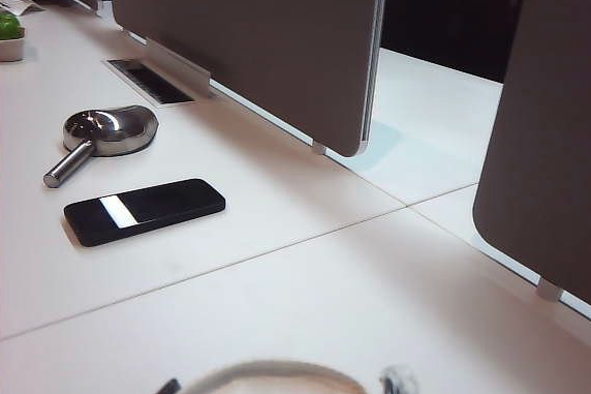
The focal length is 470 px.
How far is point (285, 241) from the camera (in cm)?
52.2
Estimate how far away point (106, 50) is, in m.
1.214
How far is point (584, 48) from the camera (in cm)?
38.2
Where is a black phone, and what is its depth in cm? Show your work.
Location: (103, 219)
Edge pixels: (73, 227), (216, 191)
Size in the image = sqrt((216 - 73)^2 + (227 - 191)^2) = 147 px
True size: about 16.2 cm
Distance from the camera = focal length * true size / size in the image = 470 * 16.2 / 147 = 51.8 cm
